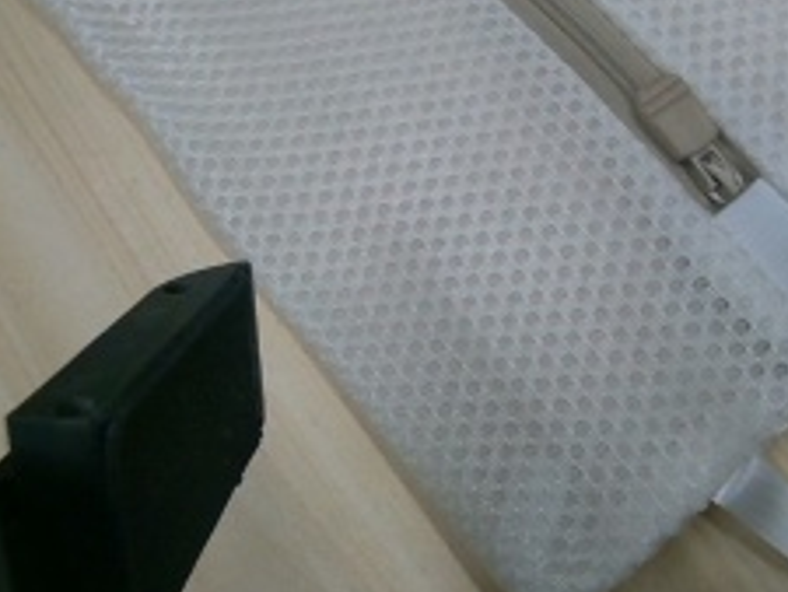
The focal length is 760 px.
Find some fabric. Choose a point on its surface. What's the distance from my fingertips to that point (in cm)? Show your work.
Where the fingertips would meet: at (545, 303), depth ~ 11.2 cm
Fabric: at (565, 348), depth ~ 14.3 cm
Forward = object depth - fingertip depth = 14.3 - 11.2 = 3.1 cm
Right of the fingertips ~ 0.6 cm
Down from the fingertips ~ 1.0 cm
Distance = sqrt(forward**2 + right**2 + down**2) = sqrt(3.1**2 + 0.6**2 + 1.0**2) = 3.3 cm
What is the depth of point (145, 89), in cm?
16.4
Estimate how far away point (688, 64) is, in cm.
15.2
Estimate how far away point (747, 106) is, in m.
0.149
